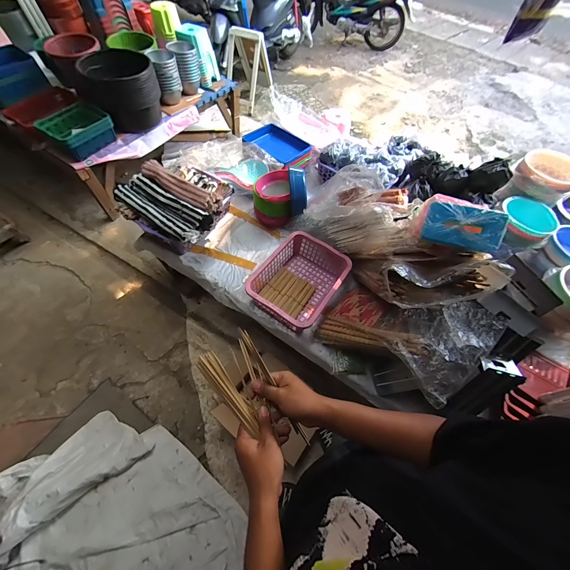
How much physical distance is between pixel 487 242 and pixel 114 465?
5.140 feet

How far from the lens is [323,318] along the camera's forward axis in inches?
42.27

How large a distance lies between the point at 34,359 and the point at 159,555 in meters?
1.077

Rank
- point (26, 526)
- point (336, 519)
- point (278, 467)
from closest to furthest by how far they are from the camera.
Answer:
point (336, 519), point (278, 467), point (26, 526)

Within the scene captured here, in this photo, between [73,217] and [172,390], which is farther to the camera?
[73,217]

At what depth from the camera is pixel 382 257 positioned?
86.8 cm

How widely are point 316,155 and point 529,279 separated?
3.682 feet

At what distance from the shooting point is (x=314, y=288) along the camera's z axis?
3.810ft

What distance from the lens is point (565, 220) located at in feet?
4.023

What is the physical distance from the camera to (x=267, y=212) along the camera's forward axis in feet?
4.157

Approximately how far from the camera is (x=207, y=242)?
1245 mm

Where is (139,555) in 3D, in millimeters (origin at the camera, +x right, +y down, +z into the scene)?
(-532, 985, 941)

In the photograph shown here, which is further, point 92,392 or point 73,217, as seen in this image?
point 73,217

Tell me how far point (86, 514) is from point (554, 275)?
2.057m

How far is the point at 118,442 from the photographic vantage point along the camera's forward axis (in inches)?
42.79

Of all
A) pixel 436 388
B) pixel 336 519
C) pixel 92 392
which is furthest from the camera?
pixel 92 392

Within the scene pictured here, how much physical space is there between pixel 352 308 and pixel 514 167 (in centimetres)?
102.6

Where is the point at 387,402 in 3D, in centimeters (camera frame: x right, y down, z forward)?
(37.2, 42.9, 94.0)

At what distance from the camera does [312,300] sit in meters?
1.133

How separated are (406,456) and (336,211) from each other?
84.6cm

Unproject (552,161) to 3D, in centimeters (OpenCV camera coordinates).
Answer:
(127.6, -59.1, 123.0)

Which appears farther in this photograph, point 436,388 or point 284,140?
point 284,140

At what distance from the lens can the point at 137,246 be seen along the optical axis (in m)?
1.269
